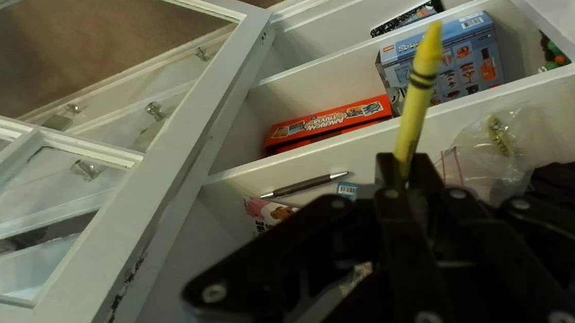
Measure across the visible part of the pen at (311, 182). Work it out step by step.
True size ≈ 13.6 cm
Edges: (260, 198), (348, 171)
Apparent size = √((348 − 260)² + (198 − 171)²) = 92 px
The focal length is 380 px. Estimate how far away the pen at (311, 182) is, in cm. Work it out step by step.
Depth = focal length × true size / apparent size = 380 × 13.6 / 92 = 56.2 cm
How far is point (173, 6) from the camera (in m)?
1.052
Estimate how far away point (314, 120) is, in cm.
77.6
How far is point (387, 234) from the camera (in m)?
0.098
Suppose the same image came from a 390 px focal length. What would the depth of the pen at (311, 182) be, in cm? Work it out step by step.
Depth = focal length × true size / apparent size = 390 × 13.6 / 92 = 57.7 cm
